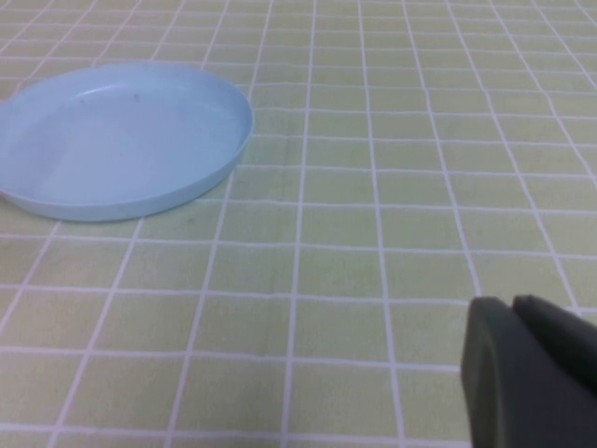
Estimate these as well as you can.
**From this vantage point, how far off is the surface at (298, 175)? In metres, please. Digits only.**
0.369

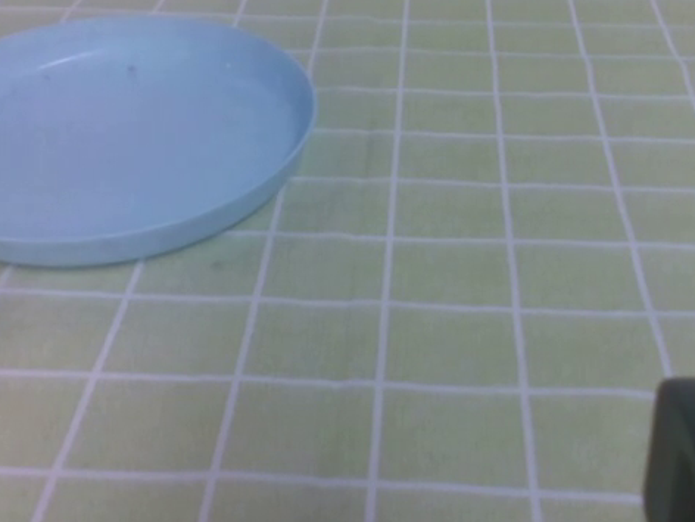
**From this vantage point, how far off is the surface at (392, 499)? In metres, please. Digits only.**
0.262

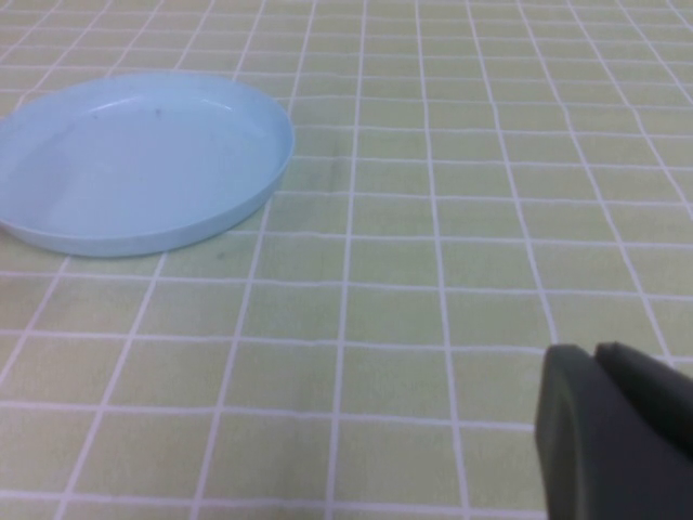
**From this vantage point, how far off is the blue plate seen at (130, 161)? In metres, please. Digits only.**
0.397

